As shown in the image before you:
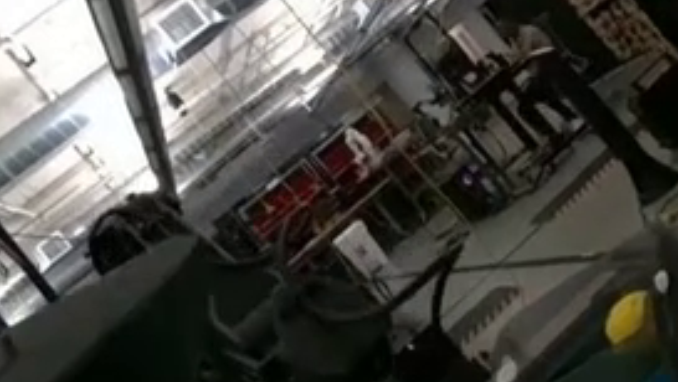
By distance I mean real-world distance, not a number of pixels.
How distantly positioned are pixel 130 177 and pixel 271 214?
2.953 feet

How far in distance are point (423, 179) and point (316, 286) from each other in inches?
173.80

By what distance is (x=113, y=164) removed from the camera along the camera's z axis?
16.375 feet

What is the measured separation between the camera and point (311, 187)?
4983mm

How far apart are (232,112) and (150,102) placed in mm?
669

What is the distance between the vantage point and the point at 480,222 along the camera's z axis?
193.62 inches

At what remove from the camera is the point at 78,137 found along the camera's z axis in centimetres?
496.8

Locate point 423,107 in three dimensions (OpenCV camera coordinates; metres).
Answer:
(0.515, -0.514, 4.913)

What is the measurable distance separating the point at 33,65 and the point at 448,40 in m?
2.428

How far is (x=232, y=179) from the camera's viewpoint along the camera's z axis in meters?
5.038

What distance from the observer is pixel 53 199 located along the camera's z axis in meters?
4.980

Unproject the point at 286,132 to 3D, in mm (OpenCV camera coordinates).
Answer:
(-325, -368, 5011)

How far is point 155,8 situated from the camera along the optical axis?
4.867 metres

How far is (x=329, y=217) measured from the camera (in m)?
4.972

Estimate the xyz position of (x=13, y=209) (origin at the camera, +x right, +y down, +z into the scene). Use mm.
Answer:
(-1997, 109, 4977)

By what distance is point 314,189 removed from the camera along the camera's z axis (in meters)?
4.980
